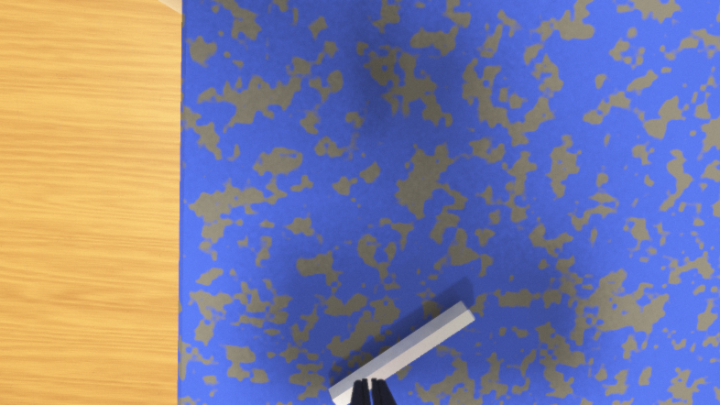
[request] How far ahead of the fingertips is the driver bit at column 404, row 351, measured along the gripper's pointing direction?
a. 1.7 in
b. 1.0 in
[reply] a
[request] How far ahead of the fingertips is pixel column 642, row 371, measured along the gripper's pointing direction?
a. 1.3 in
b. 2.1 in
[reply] b
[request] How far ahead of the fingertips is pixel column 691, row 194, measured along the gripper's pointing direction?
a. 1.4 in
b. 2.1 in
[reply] b
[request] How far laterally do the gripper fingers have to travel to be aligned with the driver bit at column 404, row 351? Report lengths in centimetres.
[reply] 1.6 cm to the right
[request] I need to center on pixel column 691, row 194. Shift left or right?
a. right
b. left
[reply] a
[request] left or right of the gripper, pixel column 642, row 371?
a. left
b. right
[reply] b
